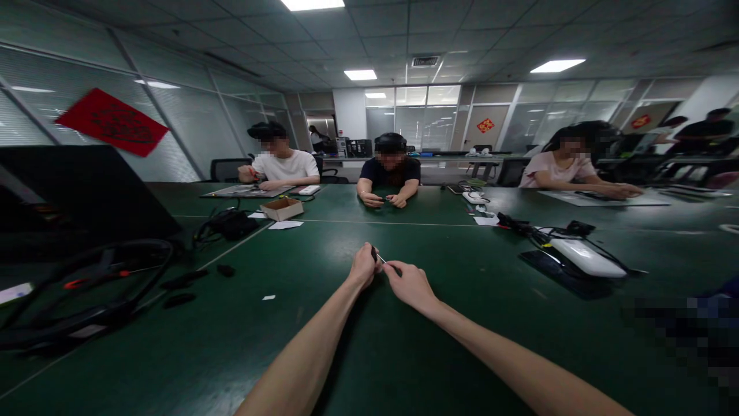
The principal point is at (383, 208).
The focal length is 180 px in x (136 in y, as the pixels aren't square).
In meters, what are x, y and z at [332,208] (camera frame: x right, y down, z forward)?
(-0.238, 0.000, 0.843)

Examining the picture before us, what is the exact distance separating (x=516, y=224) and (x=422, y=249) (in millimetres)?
382

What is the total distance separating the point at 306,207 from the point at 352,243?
0.422 metres

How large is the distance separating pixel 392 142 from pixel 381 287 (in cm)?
91.1

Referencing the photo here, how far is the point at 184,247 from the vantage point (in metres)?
0.516

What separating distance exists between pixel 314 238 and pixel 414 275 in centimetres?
41.2

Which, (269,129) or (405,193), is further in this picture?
(269,129)

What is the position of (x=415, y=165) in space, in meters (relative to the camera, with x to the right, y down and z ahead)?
(0.210, -0.376, 1.178)

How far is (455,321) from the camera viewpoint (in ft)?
0.837

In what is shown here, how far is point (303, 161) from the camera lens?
1367 millimetres

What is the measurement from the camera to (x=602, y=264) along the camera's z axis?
43.1cm

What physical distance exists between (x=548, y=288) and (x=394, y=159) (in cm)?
92.5

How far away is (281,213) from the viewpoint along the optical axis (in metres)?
0.710

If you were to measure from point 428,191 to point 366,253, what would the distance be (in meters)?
0.798

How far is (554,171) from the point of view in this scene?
1281 mm

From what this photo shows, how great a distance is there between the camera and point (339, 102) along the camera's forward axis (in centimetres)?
492.0

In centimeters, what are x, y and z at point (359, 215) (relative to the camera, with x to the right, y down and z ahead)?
(-10.6, 3.7, 78.9)

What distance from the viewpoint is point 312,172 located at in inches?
53.81

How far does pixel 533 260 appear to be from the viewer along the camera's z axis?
0.478 meters
